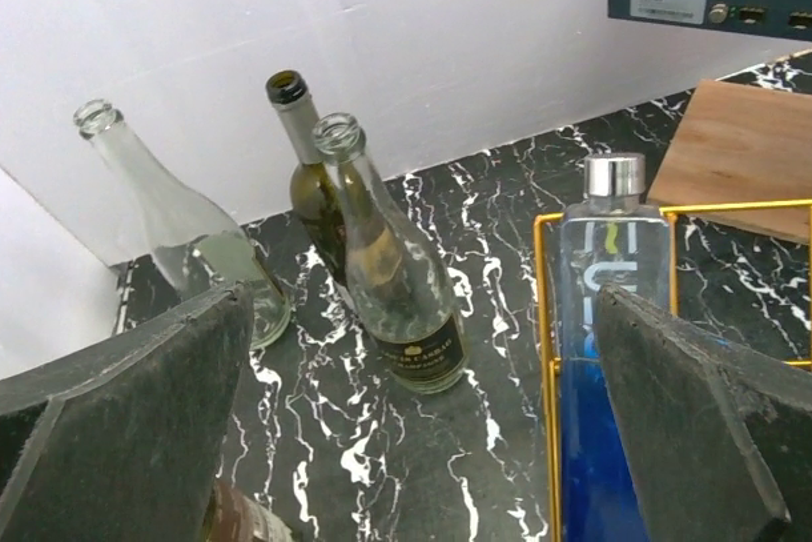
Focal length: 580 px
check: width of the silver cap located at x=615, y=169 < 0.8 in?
No.
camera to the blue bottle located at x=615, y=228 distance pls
32.5 cm or so.
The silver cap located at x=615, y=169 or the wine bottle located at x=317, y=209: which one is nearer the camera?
The silver cap, it seems.
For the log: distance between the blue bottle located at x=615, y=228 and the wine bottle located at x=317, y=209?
It comes to 24.4 cm.
